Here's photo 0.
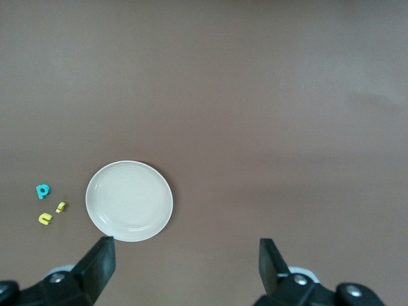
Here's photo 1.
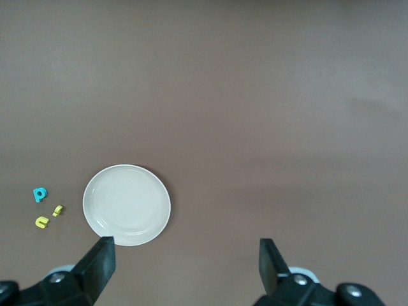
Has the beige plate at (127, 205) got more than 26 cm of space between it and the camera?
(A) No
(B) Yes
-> B
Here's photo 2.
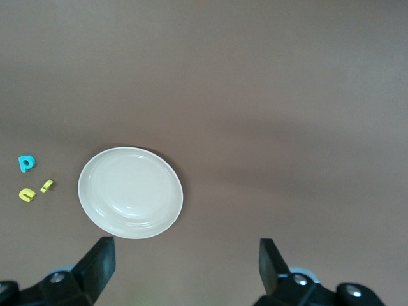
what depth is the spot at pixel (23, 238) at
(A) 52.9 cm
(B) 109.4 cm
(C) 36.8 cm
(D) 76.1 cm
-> A
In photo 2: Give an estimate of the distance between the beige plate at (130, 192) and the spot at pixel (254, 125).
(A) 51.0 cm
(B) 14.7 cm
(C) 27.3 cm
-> C
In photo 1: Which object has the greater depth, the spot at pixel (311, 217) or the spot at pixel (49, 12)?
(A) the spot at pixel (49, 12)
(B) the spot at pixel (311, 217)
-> B
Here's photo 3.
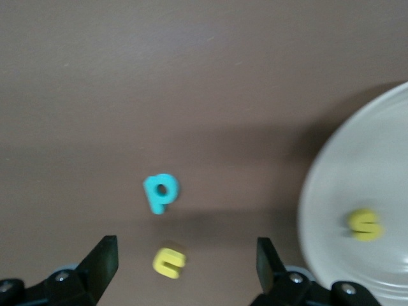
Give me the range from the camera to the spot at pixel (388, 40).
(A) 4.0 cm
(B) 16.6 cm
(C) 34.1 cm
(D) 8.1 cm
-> B
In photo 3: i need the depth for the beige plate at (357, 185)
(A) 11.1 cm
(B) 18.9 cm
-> B
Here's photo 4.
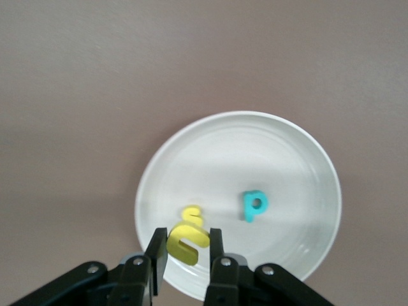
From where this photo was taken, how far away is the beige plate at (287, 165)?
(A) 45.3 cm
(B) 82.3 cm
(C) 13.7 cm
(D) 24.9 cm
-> D
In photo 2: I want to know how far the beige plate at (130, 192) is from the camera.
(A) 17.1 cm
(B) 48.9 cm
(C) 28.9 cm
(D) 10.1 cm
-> B
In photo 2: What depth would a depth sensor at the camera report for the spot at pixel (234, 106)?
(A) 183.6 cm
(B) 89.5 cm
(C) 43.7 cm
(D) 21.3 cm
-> C
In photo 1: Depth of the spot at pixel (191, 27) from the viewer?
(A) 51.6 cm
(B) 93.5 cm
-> A
